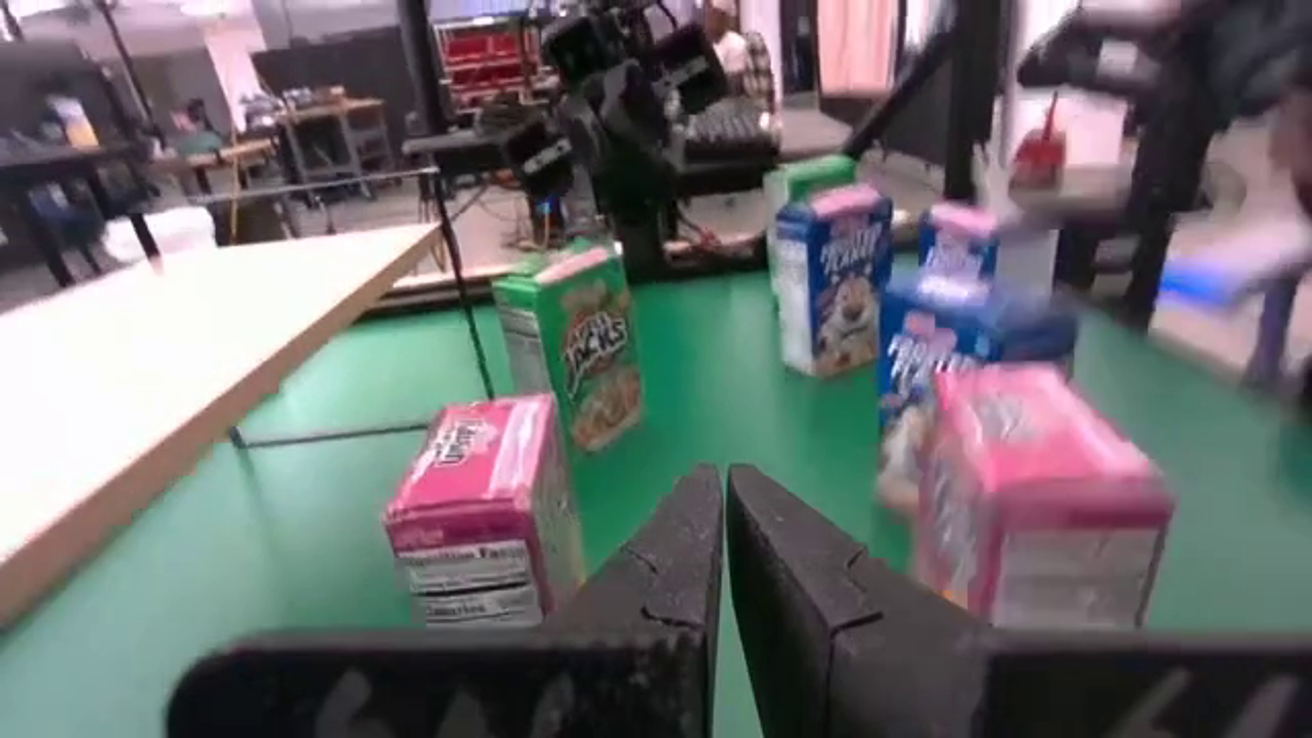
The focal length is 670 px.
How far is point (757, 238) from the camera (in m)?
0.758
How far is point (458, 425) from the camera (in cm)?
22.2
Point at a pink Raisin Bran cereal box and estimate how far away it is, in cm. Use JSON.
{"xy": [1046, 499], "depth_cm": 16.1}
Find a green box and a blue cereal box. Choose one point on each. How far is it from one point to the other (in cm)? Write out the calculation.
Green box: pixel (562, 298), depth ≈ 38.8 cm
Blue cereal box: pixel (835, 238), depth ≈ 45.6 cm
Offset across the image ≈ 18.4 cm
Depth offset = 45.6 - 38.8 = 6.8 cm
Total distance = √(offset across the image² + depth offset²) = √(18.4² + 6.8²) = 19.6 cm
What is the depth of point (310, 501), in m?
0.423
